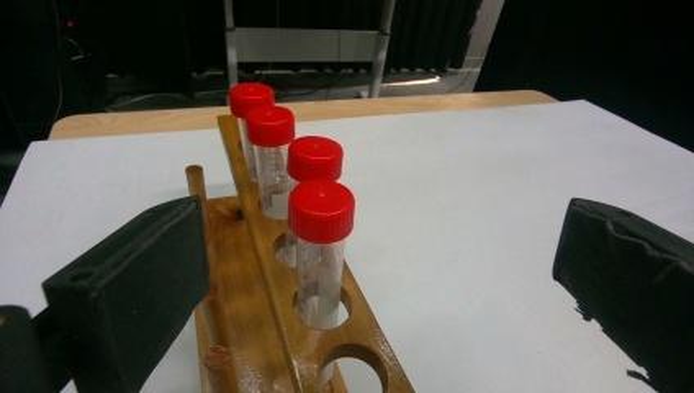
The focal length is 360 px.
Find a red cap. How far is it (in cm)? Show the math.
Position in the image: (321, 200)
Endpoints: (288, 212), (354, 212)
Size in pixels = 354 − 288 = 66 px
Real size ≈ 2.0 cm
Depth = focal length × real size / size in pixels = 360 × 2.0 / 66 = 10.9 cm
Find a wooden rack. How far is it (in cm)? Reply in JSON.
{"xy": [265, 354], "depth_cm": 18.8}
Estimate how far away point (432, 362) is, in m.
0.21
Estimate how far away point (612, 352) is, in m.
0.23
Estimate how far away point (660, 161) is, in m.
0.48
